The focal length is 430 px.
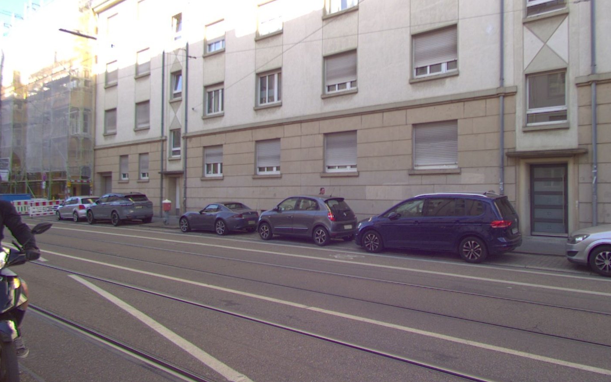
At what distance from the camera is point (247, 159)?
21156mm

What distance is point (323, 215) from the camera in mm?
13436

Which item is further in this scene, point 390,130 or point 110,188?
point 110,188

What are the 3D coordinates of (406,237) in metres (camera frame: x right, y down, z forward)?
(2.64, 1.19, 11.21)

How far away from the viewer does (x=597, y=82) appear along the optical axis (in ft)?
38.7

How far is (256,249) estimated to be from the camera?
12301 mm

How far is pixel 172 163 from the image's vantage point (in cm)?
2553

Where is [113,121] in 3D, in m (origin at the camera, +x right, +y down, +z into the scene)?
(-13.30, -4.68, 30.42)

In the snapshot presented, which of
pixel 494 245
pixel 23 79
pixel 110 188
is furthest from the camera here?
pixel 23 79

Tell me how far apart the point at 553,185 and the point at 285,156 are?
35.3 ft

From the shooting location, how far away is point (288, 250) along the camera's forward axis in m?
12.4

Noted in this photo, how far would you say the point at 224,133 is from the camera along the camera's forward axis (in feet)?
73.2

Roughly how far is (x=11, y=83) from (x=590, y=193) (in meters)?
43.3

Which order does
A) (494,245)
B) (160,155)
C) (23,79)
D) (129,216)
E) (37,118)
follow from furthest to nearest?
(23,79), (37,118), (160,155), (129,216), (494,245)

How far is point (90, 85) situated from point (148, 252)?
2585cm

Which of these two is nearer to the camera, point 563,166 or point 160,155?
point 563,166

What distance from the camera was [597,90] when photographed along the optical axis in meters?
11.8

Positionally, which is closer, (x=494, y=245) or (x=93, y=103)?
(x=494, y=245)

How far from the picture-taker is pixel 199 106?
23783 millimetres

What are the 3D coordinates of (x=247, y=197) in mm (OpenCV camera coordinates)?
(-2798, 285, 21105)

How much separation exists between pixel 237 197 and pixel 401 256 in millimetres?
12018

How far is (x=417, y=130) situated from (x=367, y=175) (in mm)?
2560

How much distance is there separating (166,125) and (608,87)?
21984 millimetres
